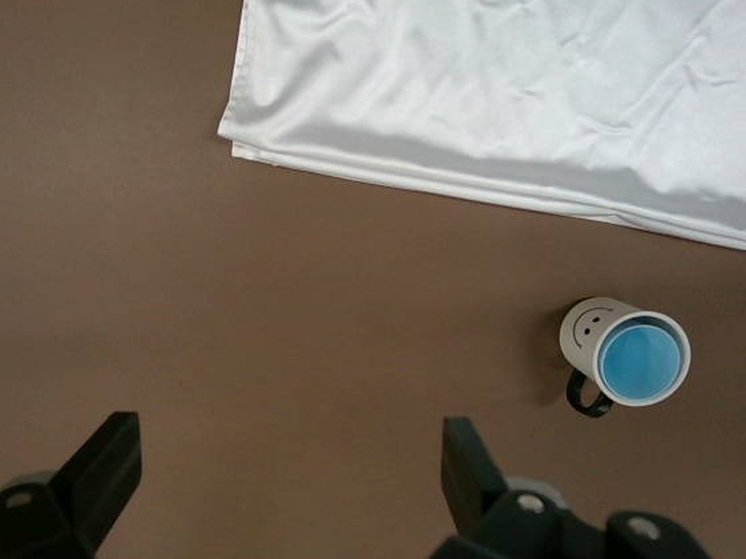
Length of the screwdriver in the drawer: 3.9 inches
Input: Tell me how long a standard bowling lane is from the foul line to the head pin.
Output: A standard bowling lane is 60 feet long from the foul line to the head pin.
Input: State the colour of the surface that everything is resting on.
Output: Brown
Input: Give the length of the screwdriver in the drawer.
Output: 3.9 inches
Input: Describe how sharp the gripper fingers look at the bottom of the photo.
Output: The gripper fingers look slightly soft and out of focus.
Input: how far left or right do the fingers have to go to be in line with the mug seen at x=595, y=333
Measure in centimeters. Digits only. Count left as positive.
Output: -27.6
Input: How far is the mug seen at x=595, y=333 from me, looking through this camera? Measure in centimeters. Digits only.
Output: 50.5
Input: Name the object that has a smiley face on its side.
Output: A mug
